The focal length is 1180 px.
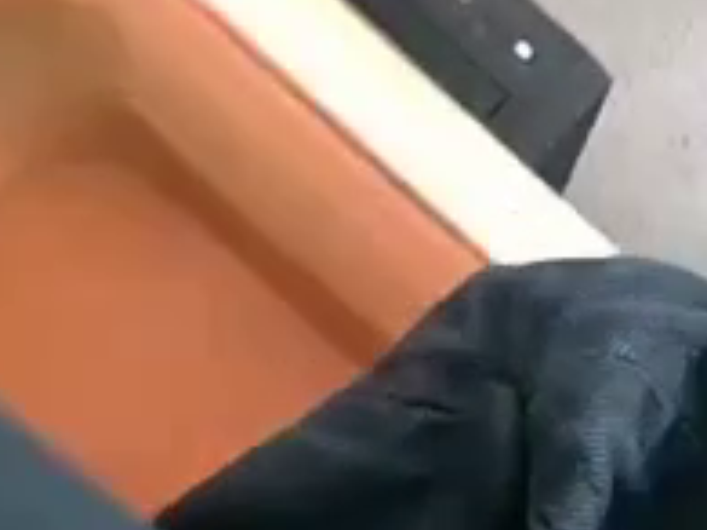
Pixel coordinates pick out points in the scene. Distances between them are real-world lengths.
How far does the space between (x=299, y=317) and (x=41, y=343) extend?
4.5cm

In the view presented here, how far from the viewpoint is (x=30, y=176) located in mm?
215

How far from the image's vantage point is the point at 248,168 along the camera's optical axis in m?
0.18

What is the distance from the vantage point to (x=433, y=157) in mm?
182

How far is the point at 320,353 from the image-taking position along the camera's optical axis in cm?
21.3

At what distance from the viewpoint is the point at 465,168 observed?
0.19 meters

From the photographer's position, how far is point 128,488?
8.05 inches

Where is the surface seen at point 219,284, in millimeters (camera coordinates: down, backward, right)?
(4, -214, -23)

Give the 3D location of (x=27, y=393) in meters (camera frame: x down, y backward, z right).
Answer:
(0.023, -0.206, -0.056)

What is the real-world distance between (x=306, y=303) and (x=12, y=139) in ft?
0.19

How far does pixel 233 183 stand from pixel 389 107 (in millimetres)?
28

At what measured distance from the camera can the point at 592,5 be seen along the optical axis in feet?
3.87

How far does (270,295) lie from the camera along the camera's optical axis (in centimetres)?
21.5

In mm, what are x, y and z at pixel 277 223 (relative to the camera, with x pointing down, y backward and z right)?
(-6, -193, -12)

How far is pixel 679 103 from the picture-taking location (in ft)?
3.81
